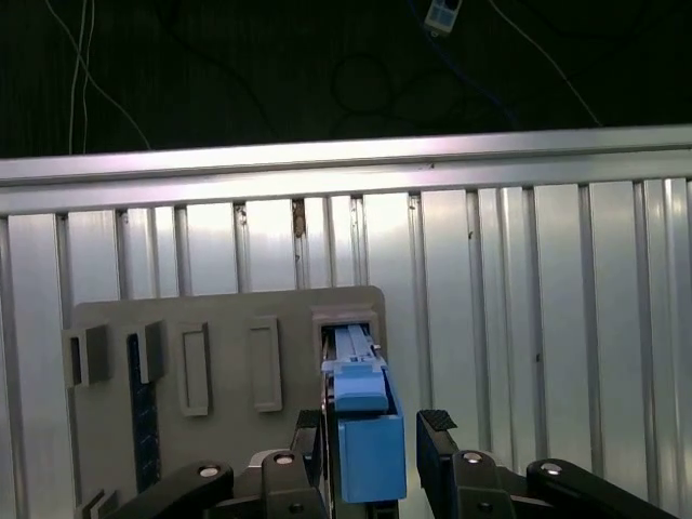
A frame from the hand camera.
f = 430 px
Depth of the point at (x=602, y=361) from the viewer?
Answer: 0.299 m
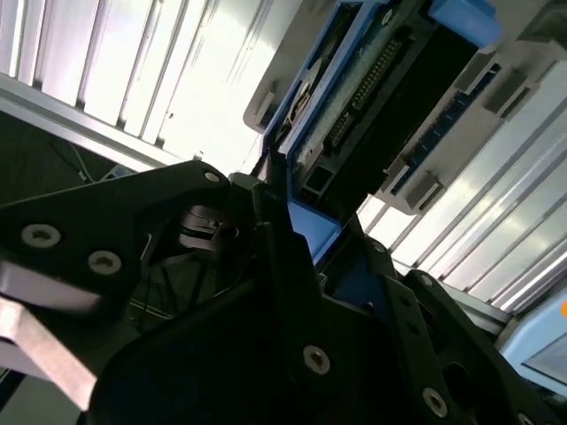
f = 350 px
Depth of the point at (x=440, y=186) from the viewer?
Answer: 0.336 m
